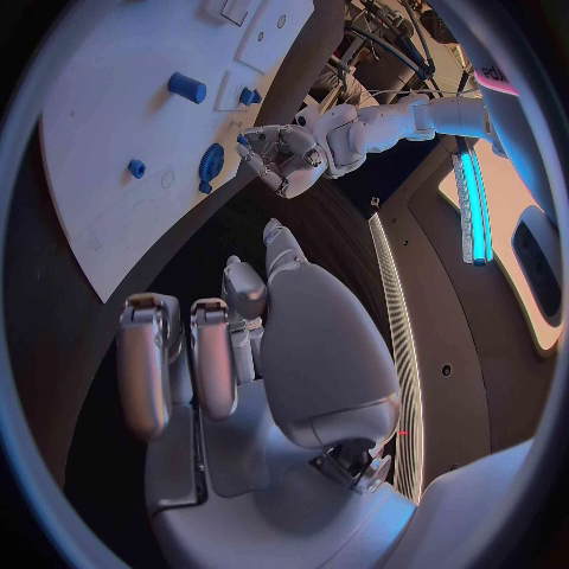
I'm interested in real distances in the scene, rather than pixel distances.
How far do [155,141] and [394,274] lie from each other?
264.0 cm

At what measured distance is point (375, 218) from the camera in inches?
109.68

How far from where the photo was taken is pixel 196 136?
0.17m

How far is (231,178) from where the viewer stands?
1.358 ft

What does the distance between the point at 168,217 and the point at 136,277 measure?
0.342ft

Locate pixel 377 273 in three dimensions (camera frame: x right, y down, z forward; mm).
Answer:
(1421, -125, 2060)

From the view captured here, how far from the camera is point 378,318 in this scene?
5.018 feet

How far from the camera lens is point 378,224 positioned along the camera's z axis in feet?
8.67

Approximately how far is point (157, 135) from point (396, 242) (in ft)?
9.53

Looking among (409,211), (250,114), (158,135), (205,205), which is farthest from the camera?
(409,211)

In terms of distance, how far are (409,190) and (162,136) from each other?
3.44 m

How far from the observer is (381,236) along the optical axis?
8.219 feet

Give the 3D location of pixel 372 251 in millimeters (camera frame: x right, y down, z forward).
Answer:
(1497, -413, 2290)

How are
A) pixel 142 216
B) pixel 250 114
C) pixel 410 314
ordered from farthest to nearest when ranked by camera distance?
pixel 410 314 → pixel 250 114 → pixel 142 216

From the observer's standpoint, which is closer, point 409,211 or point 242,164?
point 242,164

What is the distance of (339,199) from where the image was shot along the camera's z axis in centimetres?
223.0

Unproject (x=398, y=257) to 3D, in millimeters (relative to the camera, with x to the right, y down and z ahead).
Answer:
(1824, -321, 2028)

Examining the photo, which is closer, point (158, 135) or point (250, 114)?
point (158, 135)

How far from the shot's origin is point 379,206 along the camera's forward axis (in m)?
2.72

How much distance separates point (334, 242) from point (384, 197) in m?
2.17

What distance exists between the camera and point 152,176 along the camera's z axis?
0.460ft

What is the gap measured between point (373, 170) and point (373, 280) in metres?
1.81

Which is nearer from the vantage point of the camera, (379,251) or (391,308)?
(391,308)
